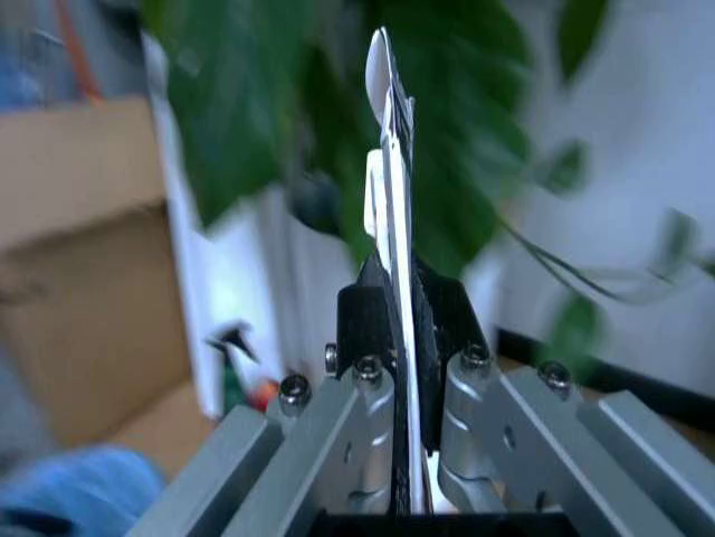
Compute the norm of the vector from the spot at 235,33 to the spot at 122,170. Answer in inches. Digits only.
22.6
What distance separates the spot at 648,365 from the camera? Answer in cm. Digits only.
79.0
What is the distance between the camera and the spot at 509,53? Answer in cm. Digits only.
32.5
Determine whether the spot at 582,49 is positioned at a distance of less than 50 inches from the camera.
yes
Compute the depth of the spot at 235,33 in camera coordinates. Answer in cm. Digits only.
31.5
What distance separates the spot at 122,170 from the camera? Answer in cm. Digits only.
74.6
